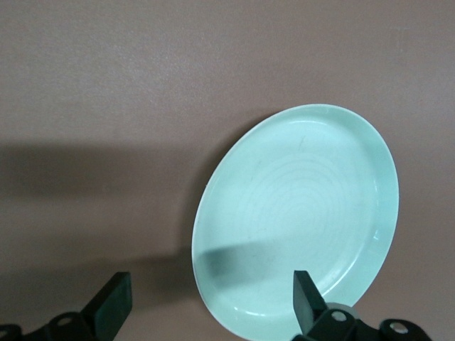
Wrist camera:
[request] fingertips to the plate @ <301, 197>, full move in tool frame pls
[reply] 2.6 inches right, 1.6 inches up, 2.1 inches forward
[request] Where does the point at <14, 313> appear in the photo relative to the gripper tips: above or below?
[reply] below
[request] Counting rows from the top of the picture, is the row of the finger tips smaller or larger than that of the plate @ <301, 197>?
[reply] larger
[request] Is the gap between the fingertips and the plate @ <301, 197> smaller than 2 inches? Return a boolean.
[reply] false
